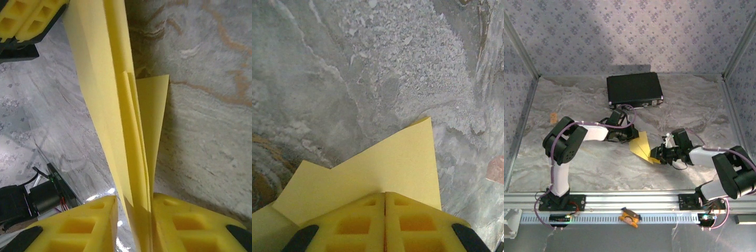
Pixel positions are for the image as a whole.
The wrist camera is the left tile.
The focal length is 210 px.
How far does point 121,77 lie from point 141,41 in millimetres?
28

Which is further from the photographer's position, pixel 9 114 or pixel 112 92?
pixel 9 114

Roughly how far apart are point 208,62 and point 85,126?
14.4 centimetres

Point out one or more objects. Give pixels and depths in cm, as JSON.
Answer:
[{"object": "thin yellow paper sheet", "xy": [113, 94], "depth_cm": 7.8}]

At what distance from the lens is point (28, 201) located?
1.408 ft

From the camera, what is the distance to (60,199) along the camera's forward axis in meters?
0.46

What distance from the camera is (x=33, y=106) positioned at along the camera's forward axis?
0.45 meters

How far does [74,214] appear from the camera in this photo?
73 millimetres

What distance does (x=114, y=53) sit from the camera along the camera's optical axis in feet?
0.23

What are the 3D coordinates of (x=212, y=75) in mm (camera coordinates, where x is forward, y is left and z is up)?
(66, -28, 16)

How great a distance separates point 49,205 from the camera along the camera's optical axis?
44.7 cm

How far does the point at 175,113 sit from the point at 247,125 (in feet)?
0.10

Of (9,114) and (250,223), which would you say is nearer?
(250,223)

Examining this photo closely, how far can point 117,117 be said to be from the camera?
79 millimetres

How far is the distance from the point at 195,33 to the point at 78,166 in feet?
0.79

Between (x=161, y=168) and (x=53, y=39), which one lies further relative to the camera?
(x=53, y=39)

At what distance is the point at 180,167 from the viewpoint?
95 millimetres

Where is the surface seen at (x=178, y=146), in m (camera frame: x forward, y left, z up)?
(0.092, -0.023, -0.009)
